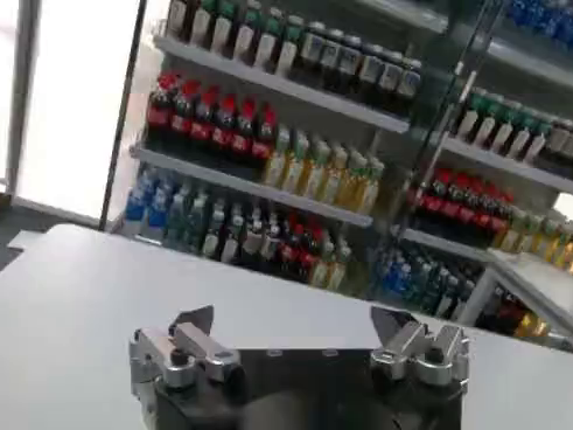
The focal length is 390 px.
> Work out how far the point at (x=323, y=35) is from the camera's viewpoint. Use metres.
Depth: 1.28 metres.
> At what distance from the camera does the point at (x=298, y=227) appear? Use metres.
1.42 metres, roughly.
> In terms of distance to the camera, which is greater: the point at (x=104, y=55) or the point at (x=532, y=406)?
Farther: the point at (x=104, y=55)
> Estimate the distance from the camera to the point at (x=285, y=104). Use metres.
1.60 metres.
